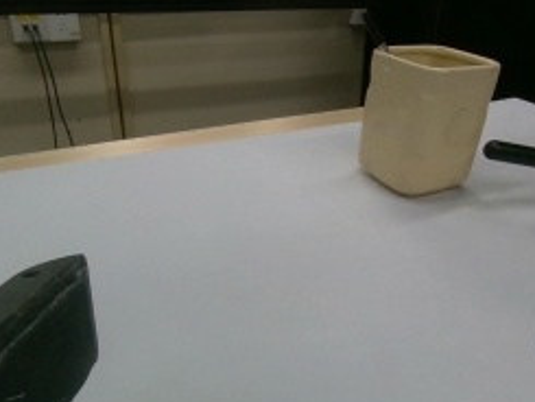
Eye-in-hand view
Is the breadth of the beige square cup located at <433, 81> smaller than 16cm? True or false? True
